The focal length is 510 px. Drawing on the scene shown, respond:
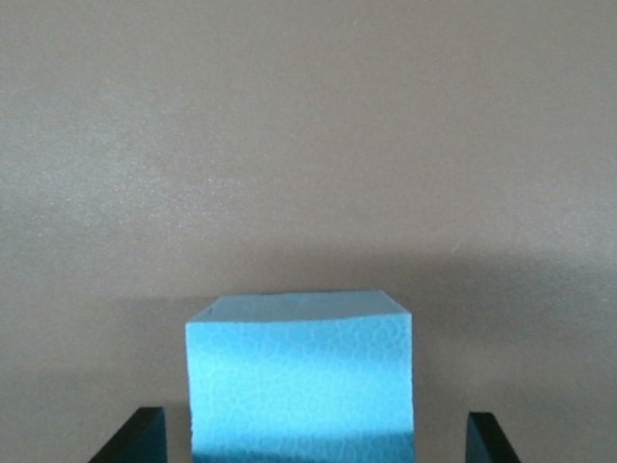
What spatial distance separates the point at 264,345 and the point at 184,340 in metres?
0.07

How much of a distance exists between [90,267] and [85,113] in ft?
0.18

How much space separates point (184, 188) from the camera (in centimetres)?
18.9

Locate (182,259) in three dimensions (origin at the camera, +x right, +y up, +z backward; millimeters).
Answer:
(-45, -10, -188)

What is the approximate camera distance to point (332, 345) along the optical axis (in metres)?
0.12

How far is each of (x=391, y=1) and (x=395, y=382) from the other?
0.460ft

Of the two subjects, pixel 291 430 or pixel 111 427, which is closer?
pixel 291 430

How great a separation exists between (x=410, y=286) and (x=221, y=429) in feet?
0.30

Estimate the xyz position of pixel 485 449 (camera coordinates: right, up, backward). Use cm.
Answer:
(4.5, -5.5, -12.5)

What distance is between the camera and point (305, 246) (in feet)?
0.62

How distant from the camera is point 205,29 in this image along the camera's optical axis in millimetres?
190

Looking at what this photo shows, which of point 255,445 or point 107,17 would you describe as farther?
point 107,17

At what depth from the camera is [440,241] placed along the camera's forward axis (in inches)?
7.43

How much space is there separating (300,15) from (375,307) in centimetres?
11.4

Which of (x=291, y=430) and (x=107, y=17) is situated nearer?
(x=291, y=430)

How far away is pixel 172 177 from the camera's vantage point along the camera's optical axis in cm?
18.9

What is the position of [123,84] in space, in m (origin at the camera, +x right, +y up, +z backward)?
(-0.066, 0.053, -0.190)

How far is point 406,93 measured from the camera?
0.625 feet

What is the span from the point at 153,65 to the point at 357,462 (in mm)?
150

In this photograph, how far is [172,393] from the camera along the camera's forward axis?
18.7 centimetres

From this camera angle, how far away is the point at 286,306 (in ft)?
0.50
